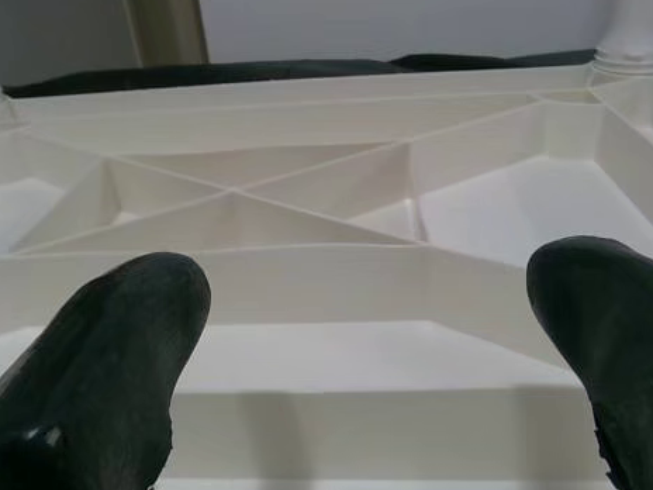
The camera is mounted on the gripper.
quick q: point (x=525, y=173) farther from cam than the ribbed underside @ (x=297, y=220)? (yes/no)
Yes
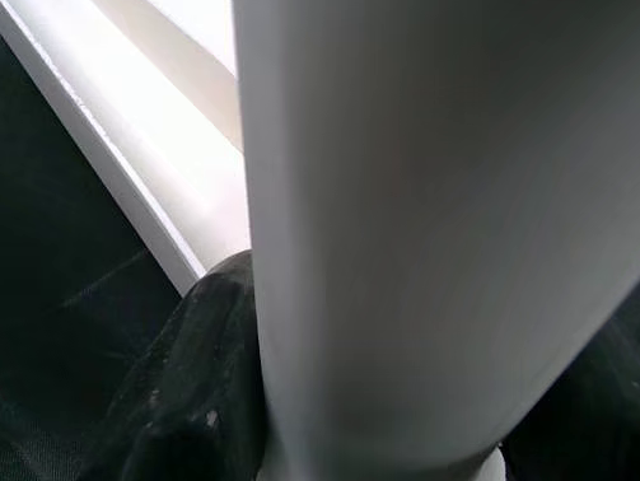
quick q: point (x=27, y=468) farther from cam than the leg @ (x=428, y=167)? (yes/no)
Yes
